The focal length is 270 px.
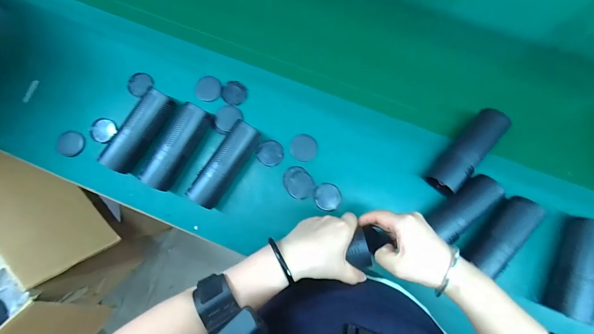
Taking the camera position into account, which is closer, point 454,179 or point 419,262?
point 419,262

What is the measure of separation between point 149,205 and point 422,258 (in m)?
0.47

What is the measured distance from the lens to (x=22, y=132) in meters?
0.55

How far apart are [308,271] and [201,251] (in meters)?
1.20

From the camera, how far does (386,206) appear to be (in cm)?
48.6

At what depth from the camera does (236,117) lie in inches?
21.16

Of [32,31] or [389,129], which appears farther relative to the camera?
[32,31]

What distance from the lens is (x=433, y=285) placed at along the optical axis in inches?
11.53

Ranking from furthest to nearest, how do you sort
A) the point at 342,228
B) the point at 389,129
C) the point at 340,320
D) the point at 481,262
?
the point at 389,129 > the point at 481,262 > the point at 342,228 > the point at 340,320

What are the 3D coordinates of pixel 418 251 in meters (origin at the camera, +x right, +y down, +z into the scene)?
(0.136, 0.094, 0.303)

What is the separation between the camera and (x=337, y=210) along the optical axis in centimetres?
50.0

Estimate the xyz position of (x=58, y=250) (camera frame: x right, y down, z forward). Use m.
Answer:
(-0.474, 0.166, 0.540)

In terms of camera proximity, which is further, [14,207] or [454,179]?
[14,207]

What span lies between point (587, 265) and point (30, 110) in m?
1.05

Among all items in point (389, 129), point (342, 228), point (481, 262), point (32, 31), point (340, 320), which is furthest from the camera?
point (32, 31)

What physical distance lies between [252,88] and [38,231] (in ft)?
1.70

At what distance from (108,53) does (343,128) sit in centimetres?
51.2

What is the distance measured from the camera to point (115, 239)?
0.62m

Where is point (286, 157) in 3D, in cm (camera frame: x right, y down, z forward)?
(-2.0, -1.8, 52.1)

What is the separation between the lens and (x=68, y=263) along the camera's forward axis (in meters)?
0.53

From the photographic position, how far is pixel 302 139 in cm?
53.5

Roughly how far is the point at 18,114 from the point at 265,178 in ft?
1.72

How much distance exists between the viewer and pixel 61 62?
57.3 cm
